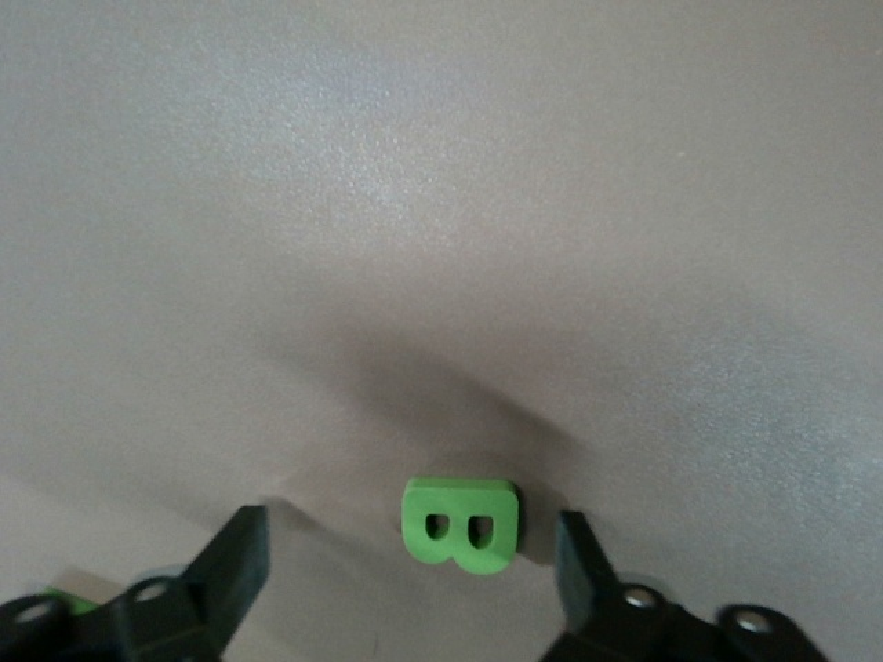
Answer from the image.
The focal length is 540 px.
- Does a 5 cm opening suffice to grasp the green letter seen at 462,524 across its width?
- Yep
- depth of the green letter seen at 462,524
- Depth: 145 mm.
